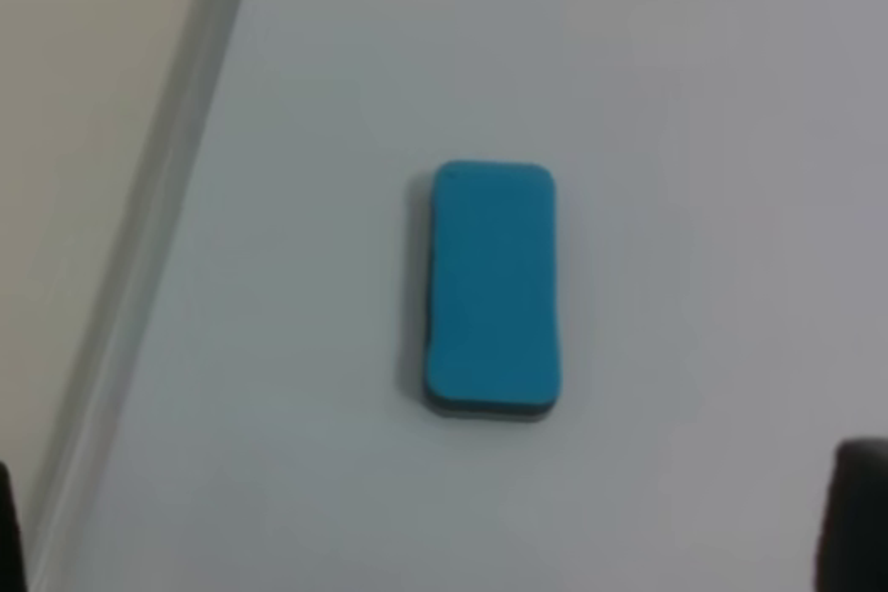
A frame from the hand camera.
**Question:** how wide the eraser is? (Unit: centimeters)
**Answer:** 5.2

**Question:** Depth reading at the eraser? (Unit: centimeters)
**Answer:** 40.8

